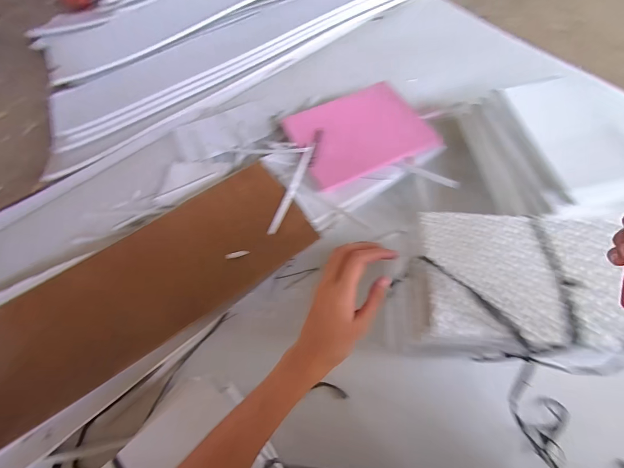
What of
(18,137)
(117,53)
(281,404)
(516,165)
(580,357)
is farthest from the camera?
(117,53)

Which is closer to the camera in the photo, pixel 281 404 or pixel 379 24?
pixel 281 404

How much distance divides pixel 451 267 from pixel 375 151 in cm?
36.1

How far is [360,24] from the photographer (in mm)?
910

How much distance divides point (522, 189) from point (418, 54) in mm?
526

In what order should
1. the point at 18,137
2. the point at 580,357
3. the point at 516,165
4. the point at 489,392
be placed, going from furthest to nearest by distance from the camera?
the point at 18,137 > the point at 516,165 > the point at 489,392 > the point at 580,357

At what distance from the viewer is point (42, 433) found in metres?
0.46

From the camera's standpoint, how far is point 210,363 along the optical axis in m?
0.54

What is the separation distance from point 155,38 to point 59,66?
14.33 inches

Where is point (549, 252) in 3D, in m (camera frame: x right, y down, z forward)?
(0.279, 0.022, 0.355)

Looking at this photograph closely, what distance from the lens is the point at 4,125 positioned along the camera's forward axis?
92.7 centimetres

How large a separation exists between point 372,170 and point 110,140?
2.265 ft

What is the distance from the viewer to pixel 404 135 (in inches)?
25.48

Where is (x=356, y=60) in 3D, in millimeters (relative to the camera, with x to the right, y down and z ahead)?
(128, -494, 860)

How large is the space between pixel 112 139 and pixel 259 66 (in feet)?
1.47

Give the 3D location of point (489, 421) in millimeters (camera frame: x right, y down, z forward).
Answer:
(281, 296, 477)

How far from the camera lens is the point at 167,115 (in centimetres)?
84.4

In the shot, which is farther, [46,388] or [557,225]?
[46,388]

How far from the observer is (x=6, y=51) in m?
1.13

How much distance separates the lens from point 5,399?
467 mm

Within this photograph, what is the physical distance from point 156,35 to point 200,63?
219 mm

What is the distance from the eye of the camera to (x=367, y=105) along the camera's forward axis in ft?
2.20

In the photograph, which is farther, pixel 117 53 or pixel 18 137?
pixel 117 53
